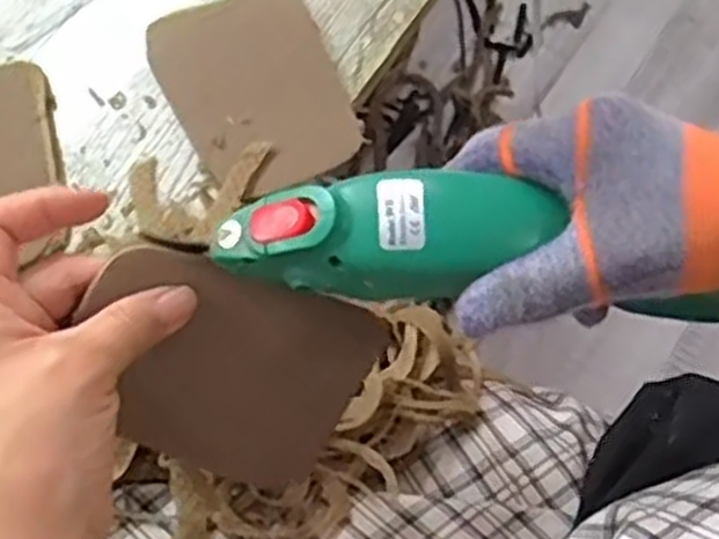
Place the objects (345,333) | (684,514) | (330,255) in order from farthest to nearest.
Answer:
(345,333) > (330,255) > (684,514)

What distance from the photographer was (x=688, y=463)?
498mm

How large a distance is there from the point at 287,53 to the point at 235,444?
0.771 ft

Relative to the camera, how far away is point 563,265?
1.007 feet

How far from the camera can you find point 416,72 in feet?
3.810

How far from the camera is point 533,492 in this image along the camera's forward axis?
0.468 metres

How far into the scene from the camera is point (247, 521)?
0.435 m

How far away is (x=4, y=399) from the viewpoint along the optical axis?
28.6cm

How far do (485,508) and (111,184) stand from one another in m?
0.254

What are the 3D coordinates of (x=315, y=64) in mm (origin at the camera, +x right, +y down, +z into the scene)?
(-24, -112, 509)

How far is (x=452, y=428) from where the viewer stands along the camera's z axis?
49.1 cm

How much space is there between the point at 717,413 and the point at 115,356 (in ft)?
1.161

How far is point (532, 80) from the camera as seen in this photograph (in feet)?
3.790

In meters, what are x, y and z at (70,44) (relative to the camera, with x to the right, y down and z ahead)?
(-0.160, -0.125, 0.522)

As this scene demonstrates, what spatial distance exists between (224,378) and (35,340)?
0.077 metres

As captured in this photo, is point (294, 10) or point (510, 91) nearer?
point (294, 10)

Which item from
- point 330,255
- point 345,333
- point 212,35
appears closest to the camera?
point 330,255

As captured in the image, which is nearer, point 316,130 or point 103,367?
point 103,367

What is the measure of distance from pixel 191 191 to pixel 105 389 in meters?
0.198

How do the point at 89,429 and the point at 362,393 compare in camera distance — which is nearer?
the point at 89,429

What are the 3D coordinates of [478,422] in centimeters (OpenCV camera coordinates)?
(6.4, 8.2, 49.3)

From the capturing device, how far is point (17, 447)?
281 millimetres

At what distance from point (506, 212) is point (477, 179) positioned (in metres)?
0.015
